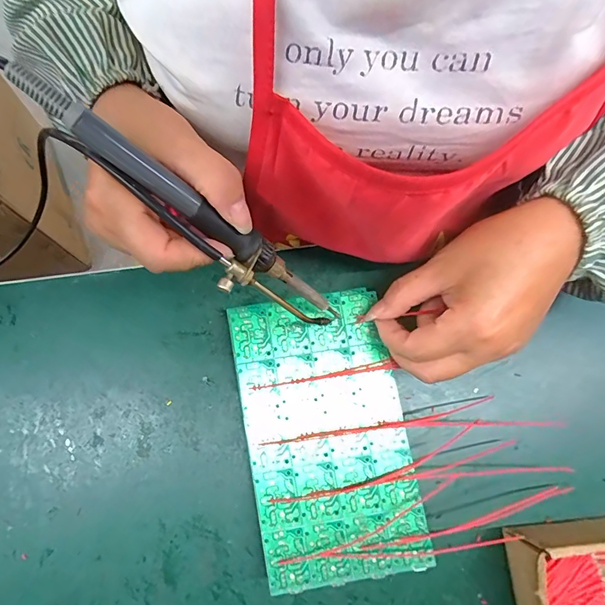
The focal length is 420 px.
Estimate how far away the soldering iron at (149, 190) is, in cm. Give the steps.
Opposite edges: (7, 65), (329, 322)
Actual size across the view ≈ 20.9 cm
Apparent size = sqrt((329 - 7)^2 + (322 - 65)^2) = 412 px
Distance = focal length * actual size / apparent size = 420 * 20.9 / 412 = 21.3 cm
